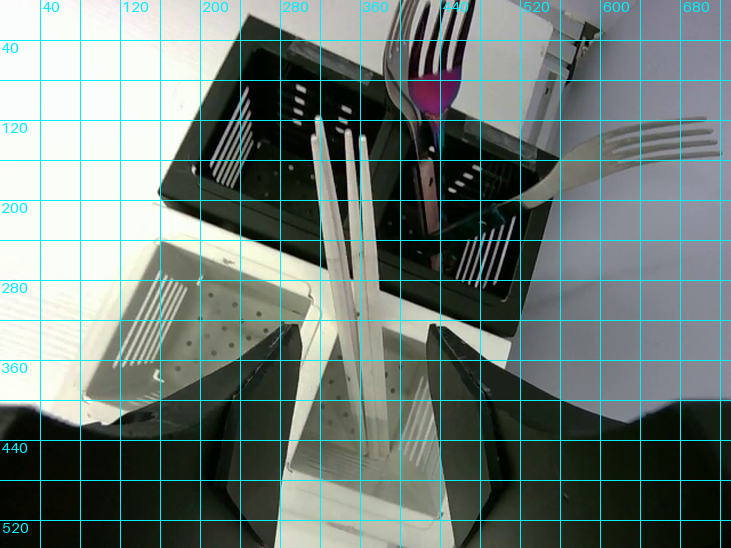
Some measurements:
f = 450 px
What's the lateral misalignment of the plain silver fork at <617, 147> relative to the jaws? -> 11.9 centimeters right
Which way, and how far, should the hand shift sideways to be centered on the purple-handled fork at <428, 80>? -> 3.1 centimeters right
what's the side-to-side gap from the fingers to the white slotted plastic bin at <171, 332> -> 12.0 centimeters left
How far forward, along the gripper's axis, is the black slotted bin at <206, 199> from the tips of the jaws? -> 8.0 centimeters
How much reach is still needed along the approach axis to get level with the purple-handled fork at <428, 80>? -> 12.9 centimeters
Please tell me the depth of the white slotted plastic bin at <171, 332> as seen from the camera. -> 28.3 centimeters
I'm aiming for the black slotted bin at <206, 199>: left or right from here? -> left
